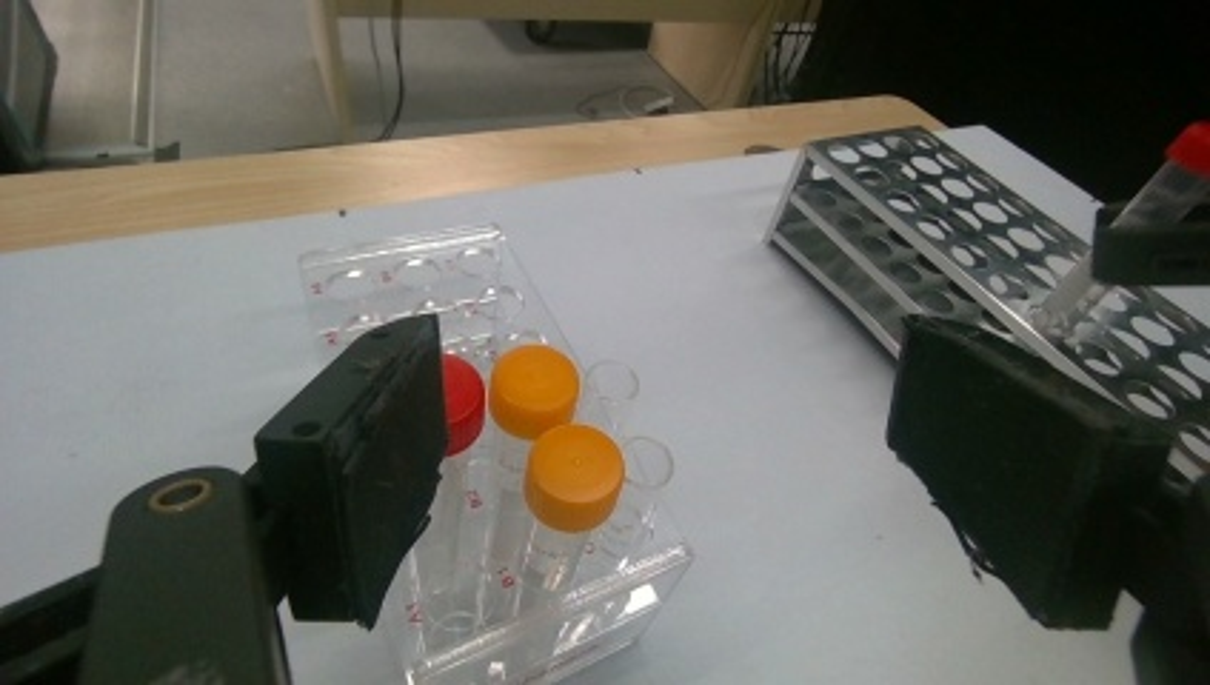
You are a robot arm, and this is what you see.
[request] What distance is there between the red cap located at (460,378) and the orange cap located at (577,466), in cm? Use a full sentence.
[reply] A string stretched from the red cap located at (460,378) to the orange cap located at (577,466) would measure 3.1 cm.
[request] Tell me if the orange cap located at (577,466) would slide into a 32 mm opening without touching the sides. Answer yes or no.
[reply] yes
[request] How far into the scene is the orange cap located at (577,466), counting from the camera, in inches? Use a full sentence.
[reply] In this image, the depth of the orange cap located at (577,466) is roughly 5.1 in.
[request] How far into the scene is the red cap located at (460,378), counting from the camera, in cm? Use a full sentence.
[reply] The camera sees the red cap located at (460,378) at a depth of 13.2 cm.
